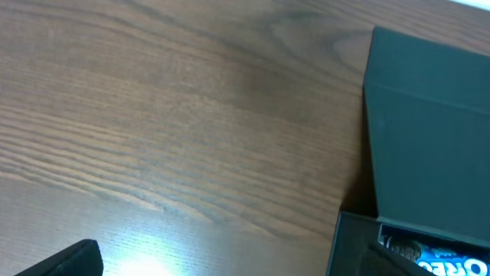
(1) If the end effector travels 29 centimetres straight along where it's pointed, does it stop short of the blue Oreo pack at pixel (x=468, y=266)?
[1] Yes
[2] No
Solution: [2] No
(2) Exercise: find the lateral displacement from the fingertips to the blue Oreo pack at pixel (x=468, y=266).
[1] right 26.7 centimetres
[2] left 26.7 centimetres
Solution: [1] right 26.7 centimetres
